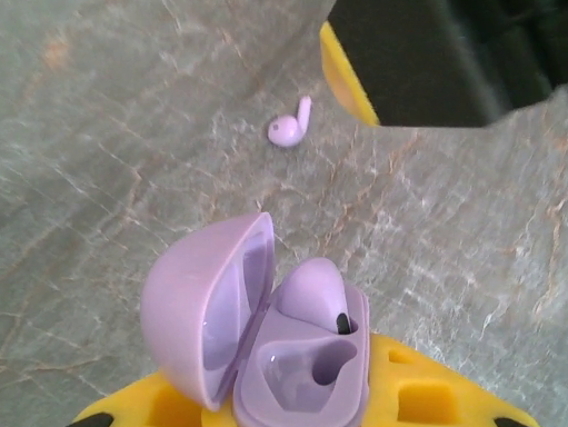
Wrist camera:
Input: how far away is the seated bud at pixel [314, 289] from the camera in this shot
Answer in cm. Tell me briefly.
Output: Looking through the camera, the seated bud at pixel [314, 289] is about 8.1 cm away.
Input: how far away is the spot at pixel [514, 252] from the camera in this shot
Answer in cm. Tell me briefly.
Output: Looking through the camera, the spot at pixel [514, 252] is about 23.2 cm away.
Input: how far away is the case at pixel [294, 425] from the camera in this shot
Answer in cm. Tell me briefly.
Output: Looking through the camera, the case at pixel [294, 425] is about 5.8 cm away.
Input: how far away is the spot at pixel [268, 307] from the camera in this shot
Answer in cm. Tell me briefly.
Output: Looking through the camera, the spot at pixel [268, 307] is about 8.7 cm away.
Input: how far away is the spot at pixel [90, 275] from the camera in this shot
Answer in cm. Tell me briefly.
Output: Looking through the camera, the spot at pixel [90, 275] is about 19.0 cm away.
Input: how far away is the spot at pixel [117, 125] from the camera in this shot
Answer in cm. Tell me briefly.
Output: Looking through the camera, the spot at pixel [117, 125] is about 20.9 cm away.
